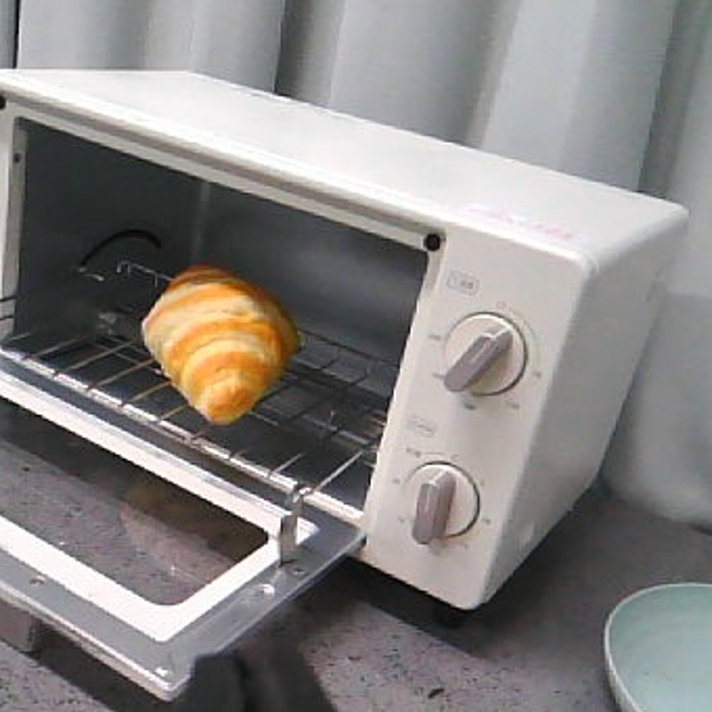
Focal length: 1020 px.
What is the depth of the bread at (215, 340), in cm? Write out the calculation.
True size ≈ 7.3 cm
Opposite edges: (173, 383), (265, 292)
Size in the image = sqrt((265 - 173)^2 + (383 - 292)^2) = 129 px
Depth = focal length * true size / size in the image = 1020 * 7.3 / 129 = 57.7 cm
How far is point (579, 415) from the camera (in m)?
0.515
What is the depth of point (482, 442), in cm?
46.6
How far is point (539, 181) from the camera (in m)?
0.575
